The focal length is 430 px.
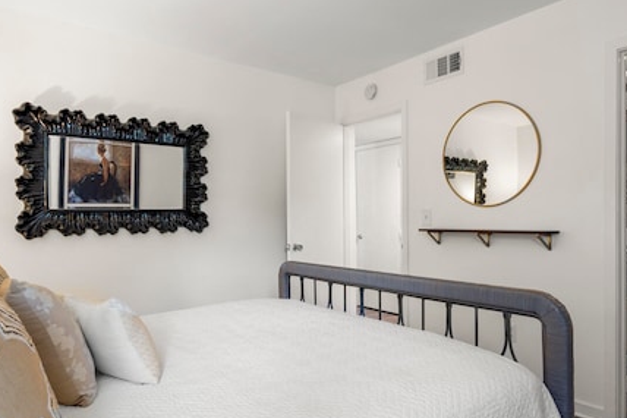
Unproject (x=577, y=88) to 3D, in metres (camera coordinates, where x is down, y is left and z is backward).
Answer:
(-0.69, -1.53, -2.50)

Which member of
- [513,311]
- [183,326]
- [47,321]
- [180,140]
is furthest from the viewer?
[180,140]

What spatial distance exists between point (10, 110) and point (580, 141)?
332 cm

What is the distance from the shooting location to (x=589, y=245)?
243cm

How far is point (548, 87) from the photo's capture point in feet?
8.65

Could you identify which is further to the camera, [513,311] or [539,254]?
[539,254]

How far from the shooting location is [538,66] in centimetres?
269

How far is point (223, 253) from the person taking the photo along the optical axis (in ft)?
11.2

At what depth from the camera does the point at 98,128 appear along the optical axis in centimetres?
285

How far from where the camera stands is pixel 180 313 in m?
2.03

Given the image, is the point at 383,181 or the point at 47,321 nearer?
the point at 47,321

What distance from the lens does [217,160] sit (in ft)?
11.2

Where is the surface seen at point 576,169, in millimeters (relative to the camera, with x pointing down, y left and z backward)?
(-226, -1530, -2501)

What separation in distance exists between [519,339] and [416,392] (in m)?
2.06

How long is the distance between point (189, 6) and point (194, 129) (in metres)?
0.89

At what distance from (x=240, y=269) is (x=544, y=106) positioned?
2.44 meters

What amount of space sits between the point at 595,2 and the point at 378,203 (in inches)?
129

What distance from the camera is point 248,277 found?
353 cm

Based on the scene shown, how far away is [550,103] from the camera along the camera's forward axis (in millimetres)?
2630

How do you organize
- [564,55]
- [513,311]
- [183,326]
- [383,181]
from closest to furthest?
1. [513,311]
2. [183,326]
3. [564,55]
4. [383,181]

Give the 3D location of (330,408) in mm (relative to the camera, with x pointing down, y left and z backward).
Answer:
(472, -40, -1002)

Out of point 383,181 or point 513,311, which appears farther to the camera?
point 383,181

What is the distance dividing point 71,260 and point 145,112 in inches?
43.8
